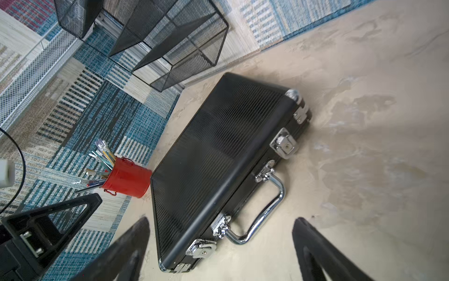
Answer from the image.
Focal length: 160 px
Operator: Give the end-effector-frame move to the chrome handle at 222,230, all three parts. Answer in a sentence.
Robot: Head 0.1 centimeters to the left, 11.7 centimeters down and 8.1 centimeters forward.
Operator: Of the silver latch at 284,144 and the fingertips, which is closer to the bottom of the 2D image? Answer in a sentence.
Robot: The fingertips are nearer the bottom of the 2D image than the silver latch at 284,144.
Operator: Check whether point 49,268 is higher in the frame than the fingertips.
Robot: No.
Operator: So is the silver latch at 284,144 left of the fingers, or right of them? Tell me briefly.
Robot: Right!
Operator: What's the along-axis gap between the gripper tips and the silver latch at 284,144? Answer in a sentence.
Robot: That'd be 11.9 centimeters.
